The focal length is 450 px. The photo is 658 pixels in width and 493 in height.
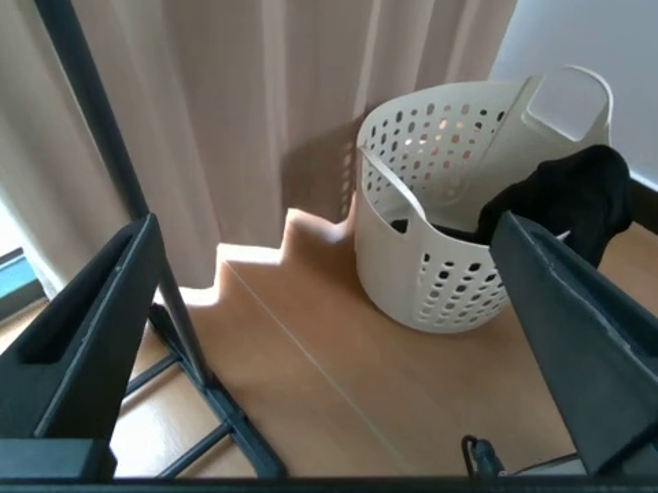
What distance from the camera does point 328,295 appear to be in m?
0.940

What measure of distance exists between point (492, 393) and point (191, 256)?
59.4 centimetres

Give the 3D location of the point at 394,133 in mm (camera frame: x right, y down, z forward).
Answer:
(122, -218, 877)

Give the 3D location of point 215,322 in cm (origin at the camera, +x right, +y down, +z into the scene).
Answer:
(-22.7, 15.1, 88.1)

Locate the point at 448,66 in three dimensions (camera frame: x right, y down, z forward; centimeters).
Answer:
(26.8, -40.8, 103.5)

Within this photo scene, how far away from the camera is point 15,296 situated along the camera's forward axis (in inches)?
33.64

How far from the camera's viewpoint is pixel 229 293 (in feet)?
3.040

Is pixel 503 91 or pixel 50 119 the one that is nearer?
pixel 50 119

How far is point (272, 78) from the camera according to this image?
2.189 feet

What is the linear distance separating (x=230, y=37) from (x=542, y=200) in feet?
1.740

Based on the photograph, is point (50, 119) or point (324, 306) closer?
point (50, 119)

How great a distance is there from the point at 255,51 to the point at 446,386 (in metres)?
0.646

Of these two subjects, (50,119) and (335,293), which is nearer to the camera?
(50,119)

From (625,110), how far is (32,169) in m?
1.135

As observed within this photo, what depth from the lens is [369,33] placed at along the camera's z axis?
70.2 centimetres

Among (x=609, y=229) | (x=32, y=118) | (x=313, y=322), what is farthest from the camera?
(x=313, y=322)

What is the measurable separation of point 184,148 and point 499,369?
0.683m

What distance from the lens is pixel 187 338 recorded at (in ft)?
2.049

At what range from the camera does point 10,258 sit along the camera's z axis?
89.7 cm

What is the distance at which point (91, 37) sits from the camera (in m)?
0.467

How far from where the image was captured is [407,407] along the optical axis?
0.799 metres

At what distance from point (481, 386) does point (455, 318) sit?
0.462 feet

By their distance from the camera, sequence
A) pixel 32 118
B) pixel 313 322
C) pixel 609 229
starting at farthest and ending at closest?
pixel 313 322, pixel 609 229, pixel 32 118
